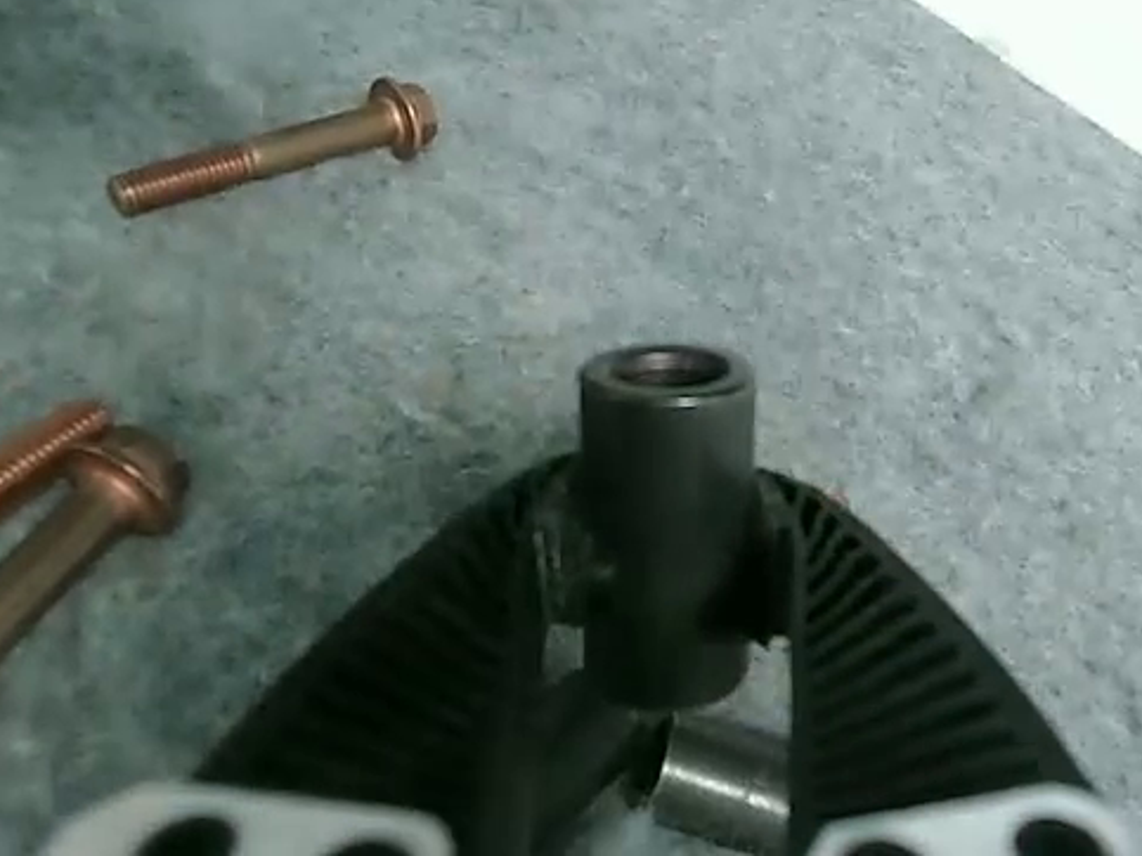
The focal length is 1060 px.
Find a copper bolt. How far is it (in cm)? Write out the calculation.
Position in the image: (396, 121)
Opposite edges: (117, 176), (434, 111)
Apparent size = √((434 − 117)² + (176 − 111)²) = 324 px
True size ≈ 7.1 cm
Depth = focal length × true size / apparent size = 1060 × 7.1 / 324 = 23.2 cm
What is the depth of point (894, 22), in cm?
42.8
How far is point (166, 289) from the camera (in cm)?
21.2
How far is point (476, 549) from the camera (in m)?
0.106
